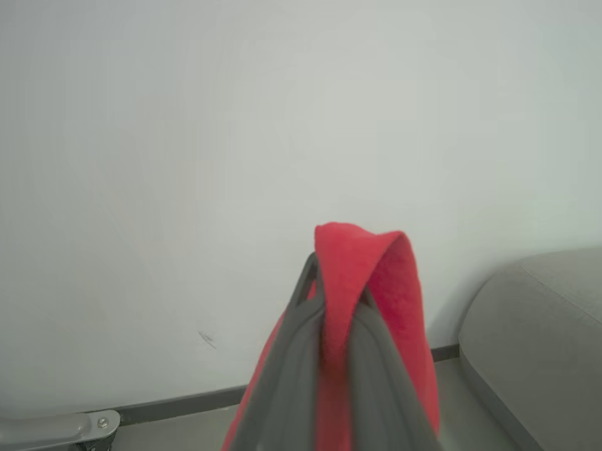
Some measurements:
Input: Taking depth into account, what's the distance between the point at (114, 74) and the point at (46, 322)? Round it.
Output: It comes to 0.35 m.
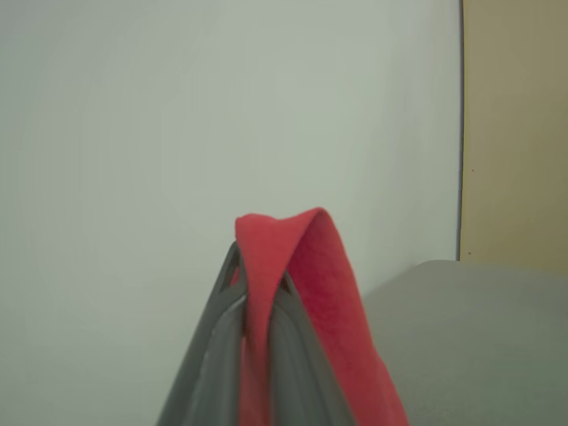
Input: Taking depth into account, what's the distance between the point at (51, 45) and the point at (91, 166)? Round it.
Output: It comes to 0.17 m.
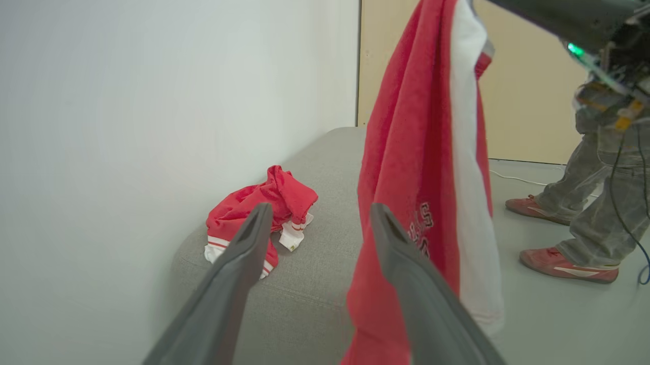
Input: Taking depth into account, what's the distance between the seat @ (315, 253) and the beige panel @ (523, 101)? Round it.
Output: It comes to 1.65 m.
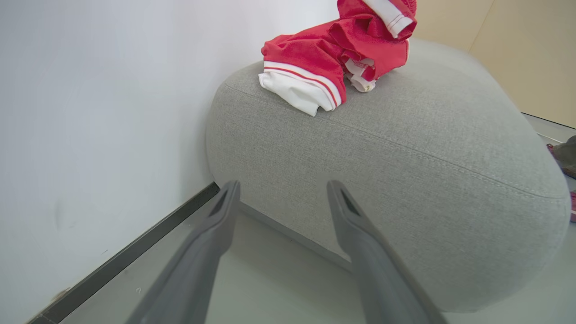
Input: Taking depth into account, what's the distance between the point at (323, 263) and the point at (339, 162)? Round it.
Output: It comes to 0.29 m.
